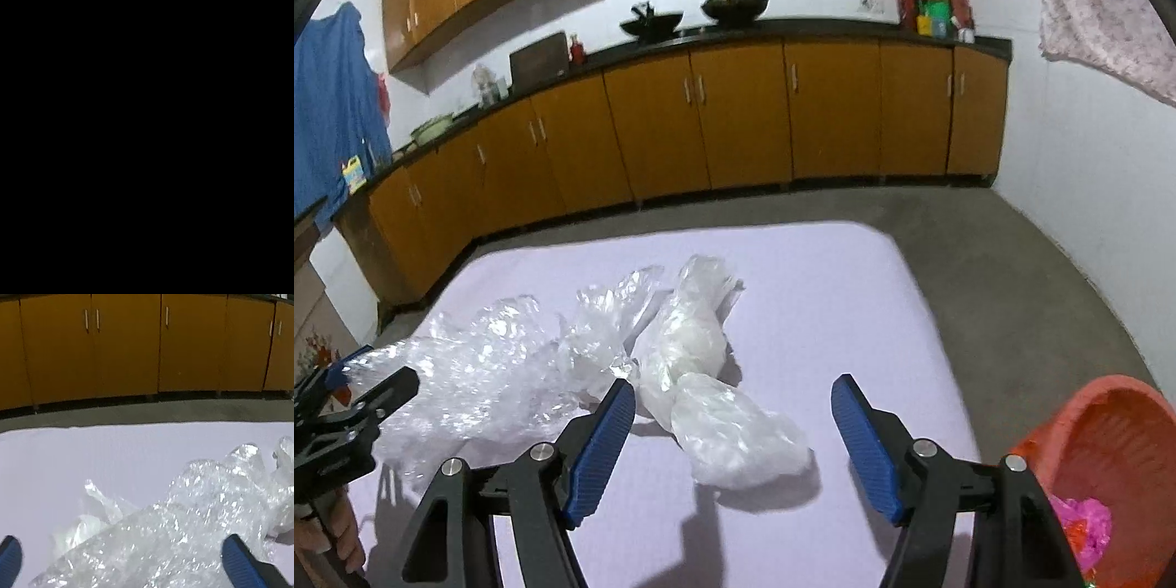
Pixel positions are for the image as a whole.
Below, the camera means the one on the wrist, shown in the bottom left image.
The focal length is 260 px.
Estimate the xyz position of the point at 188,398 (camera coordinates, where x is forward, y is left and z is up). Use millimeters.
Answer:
(1713, -277, 286)

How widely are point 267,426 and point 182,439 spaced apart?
15.1cm

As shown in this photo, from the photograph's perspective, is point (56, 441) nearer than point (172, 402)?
Yes

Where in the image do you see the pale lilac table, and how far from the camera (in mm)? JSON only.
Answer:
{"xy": [22, 480], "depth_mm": 246}

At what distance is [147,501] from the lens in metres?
0.231

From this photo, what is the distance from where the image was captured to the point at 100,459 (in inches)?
11.19

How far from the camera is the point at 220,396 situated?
174.6 cm

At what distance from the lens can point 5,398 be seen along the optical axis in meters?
1.334

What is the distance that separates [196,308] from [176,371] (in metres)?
0.405

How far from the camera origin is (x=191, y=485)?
17.8 cm

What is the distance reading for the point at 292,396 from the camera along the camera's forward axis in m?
1.865

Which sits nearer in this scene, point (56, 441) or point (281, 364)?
point (56, 441)

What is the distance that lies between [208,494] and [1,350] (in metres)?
1.408

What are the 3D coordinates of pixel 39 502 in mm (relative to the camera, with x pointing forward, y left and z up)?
(222, 98, -56)

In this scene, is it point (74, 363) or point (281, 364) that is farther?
point (281, 364)

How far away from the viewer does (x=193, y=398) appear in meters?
1.718

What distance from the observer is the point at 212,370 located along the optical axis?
1583 mm

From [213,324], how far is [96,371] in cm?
74.9
